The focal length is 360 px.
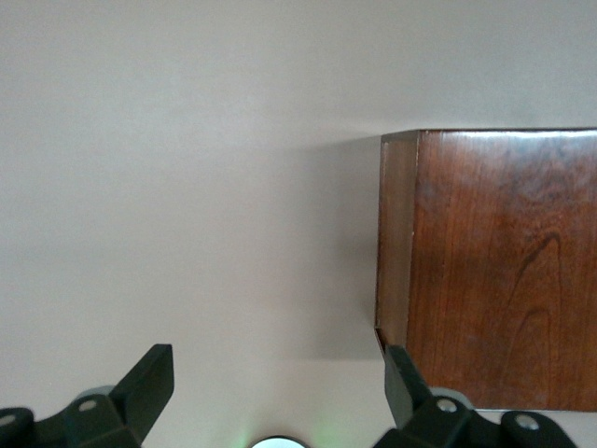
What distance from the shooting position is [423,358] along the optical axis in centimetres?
44.0

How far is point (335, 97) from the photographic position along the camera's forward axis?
0.578 metres

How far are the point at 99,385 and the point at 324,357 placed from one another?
1.461 ft

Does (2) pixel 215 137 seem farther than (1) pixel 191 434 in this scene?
No

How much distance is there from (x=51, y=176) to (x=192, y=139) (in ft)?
0.848

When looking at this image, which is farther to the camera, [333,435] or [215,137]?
[333,435]

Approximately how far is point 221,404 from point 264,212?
15.49 inches

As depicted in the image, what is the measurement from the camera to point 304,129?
0.590 meters

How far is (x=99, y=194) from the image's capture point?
623 millimetres

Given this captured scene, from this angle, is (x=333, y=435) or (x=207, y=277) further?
(x=333, y=435)

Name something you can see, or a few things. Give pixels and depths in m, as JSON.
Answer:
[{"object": "box", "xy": [505, 270], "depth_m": 0.413}]

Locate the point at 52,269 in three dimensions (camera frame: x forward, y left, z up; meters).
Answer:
(0.656, 0.455, -0.075)

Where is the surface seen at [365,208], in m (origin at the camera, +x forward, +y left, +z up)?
(0.615, -0.108, 0.033)

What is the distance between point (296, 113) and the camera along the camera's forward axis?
585 millimetres

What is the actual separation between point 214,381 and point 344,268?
0.337m

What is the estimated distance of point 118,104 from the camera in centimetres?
59.0

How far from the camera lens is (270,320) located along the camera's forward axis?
664mm

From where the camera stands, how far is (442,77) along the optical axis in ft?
1.861
